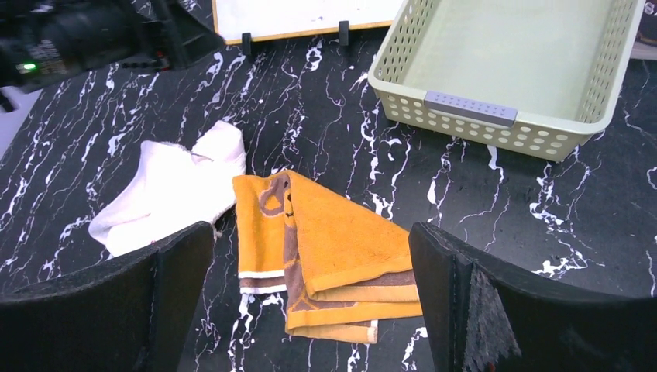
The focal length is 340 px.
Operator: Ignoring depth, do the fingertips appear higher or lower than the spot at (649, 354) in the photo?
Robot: Higher
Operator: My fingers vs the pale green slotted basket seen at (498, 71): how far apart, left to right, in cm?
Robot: 21.1 to the right
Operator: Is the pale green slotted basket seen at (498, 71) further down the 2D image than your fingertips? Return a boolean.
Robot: False
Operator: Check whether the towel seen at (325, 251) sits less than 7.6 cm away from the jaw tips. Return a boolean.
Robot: False
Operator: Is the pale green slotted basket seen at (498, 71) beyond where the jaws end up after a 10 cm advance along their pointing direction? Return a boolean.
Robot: True
